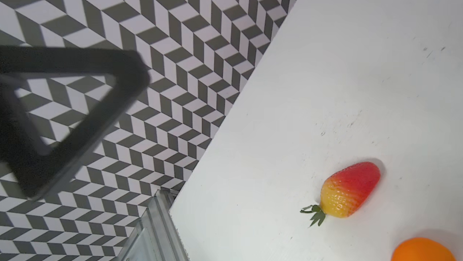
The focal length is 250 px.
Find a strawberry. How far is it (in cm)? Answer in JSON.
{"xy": [346, 189], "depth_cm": 22.6}
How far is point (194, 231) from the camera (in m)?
0.37
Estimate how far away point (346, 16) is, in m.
0.30
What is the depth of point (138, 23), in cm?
34.3
